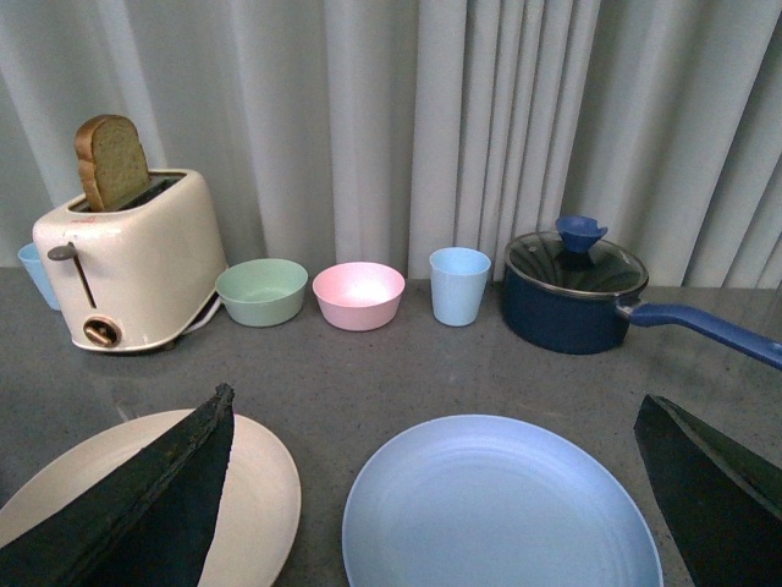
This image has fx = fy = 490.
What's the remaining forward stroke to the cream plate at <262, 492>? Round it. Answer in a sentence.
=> In the gripper's forward direction, the gap from the tips to the cream plate at <262, 492> measures 18 centimeters.
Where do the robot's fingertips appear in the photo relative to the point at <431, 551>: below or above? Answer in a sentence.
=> In the photo, the robot's fingertips are above the point at <431, 551>.
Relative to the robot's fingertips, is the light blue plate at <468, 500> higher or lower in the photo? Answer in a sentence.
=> In the photo, the light blue plate at <468, 500> appears lower than the robot's fingertips.
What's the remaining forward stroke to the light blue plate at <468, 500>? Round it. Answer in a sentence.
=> In the gripper's forward direction, the gap from the tips to the light blue plate at <468, 500> measures 18 centimeters.
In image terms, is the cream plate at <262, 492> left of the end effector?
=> Yes
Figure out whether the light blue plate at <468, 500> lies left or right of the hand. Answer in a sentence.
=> To grasp the light blue plate at <468, 500>, the jaws have to slide right.
